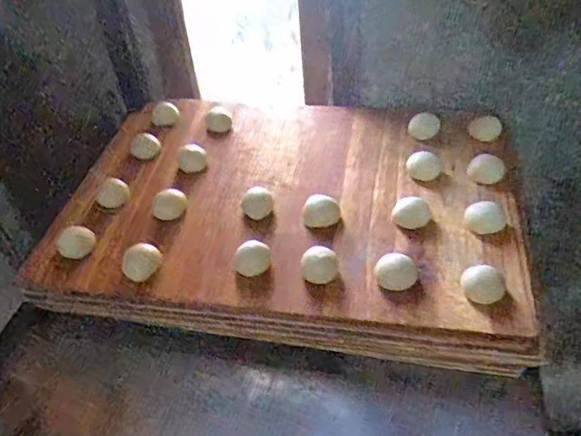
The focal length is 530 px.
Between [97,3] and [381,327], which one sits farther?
[97,3]

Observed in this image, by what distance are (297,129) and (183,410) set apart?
0.480 m

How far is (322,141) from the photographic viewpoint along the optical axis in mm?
808

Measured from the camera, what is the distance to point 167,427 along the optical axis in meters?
0.537

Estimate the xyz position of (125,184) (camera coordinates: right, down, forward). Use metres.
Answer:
(-0.237, -0.049, 0.754)

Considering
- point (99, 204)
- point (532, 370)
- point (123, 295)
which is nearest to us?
point (532, 370)

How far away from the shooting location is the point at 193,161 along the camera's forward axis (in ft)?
2.575

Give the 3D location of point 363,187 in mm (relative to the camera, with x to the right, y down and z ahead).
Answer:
(98, -41, 709)

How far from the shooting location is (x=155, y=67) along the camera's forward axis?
88.1cm

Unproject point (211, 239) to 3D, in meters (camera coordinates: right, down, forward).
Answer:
(-0.105, 0.028, 0.693)

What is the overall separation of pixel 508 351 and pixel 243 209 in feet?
1.193

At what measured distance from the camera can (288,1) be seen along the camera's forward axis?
101.6cm

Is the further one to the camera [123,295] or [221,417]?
[123,295]

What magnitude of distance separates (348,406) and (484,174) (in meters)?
0.362

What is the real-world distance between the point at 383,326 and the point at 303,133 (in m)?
0.395

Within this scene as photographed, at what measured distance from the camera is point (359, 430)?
53.2 cm

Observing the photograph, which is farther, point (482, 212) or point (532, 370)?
point (482, 212)

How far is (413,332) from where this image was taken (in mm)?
552

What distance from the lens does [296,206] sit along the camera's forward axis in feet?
2.256

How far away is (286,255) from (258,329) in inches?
3.79

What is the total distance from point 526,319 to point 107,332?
463mm

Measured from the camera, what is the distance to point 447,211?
66.6 cm

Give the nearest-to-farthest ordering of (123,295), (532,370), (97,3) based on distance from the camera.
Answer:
(532,370), (123,295), (97,3)
